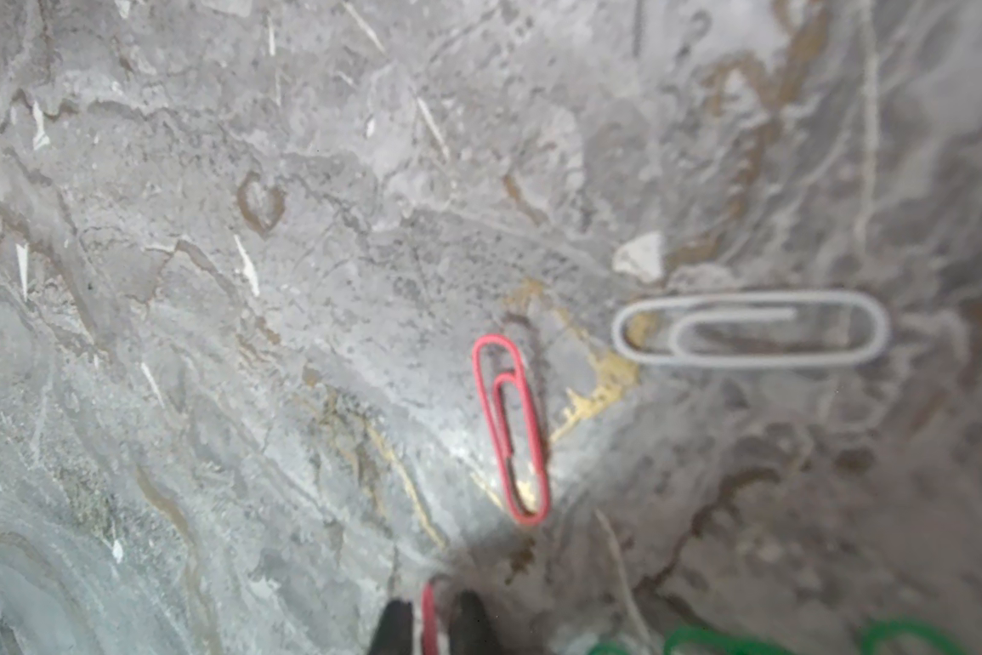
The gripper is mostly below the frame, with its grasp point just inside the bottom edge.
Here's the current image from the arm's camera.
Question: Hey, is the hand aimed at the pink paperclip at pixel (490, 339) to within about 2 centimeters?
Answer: no

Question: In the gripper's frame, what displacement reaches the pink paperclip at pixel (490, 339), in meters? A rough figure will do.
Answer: Shift 0.01 meters to the right, 0.04 meters up and 0.01 meters forward.

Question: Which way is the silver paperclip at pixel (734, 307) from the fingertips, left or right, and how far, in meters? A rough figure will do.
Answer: About 0.03 meters to the right.

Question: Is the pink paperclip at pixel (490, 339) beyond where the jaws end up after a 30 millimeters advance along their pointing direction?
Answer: no

